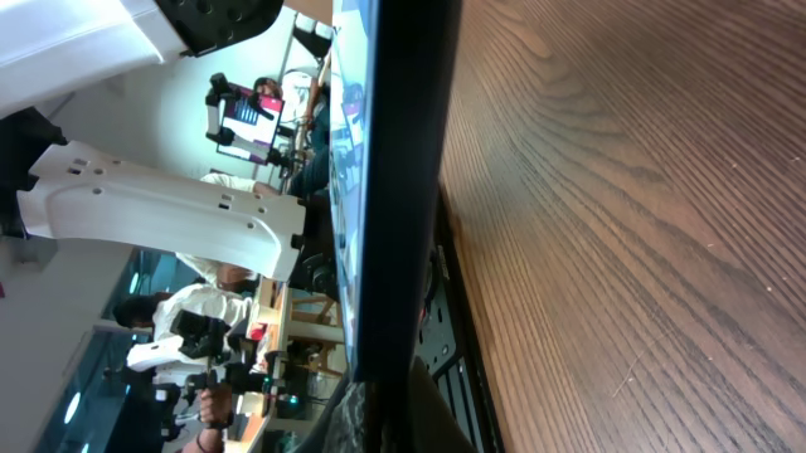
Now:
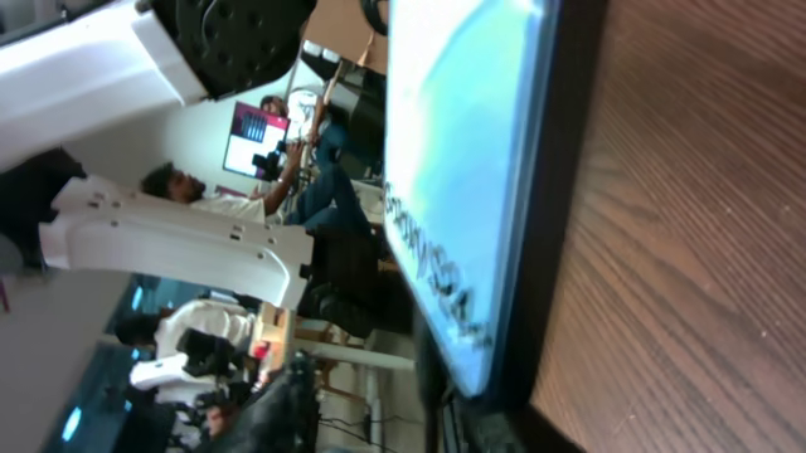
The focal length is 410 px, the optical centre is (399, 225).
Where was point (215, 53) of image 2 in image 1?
[194, 2]
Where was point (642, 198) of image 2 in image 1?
[644, 158]
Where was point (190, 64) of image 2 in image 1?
[166, 14]
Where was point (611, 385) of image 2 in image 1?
[610, 349]
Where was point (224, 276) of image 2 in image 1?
[213, 245]
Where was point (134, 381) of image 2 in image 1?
[130, 363]
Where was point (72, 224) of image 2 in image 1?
[52, 191]
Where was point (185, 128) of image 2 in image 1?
[178, 111]
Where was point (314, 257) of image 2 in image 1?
[306, 227]
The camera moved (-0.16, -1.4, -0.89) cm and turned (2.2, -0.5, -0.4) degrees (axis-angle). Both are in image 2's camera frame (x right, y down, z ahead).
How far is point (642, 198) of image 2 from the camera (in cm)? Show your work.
In image 1: (644, 158)
Lens distortion: small
Without the rotation = (644, 158) rotated by (-2.2, 0.5, 0.4) degrees = (648, 175)
Shift in y = 175 - 198 = -23 px
Pixels from centre = 175 - 225 = -50 px
Depth = (focal length * move down - pixels from centre * move ahead) / shift = (410 * (-1.4) - (-50) * (-0.89)) / (-23) = (-574 - 44.5) / (-23) = -618.5 / (-23) = 26.9 cm
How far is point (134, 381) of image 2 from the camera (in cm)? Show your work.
In image 1: (130, 363)
Lens distortion: small
Without the rotation = (130, 363) rotated by (-2.2, 0.5, 0.4) degrees = (130, 378)
Shift in x = 130 - 134 = -4 px, too small to triangulate
Depth by eye: about 121.4 cm
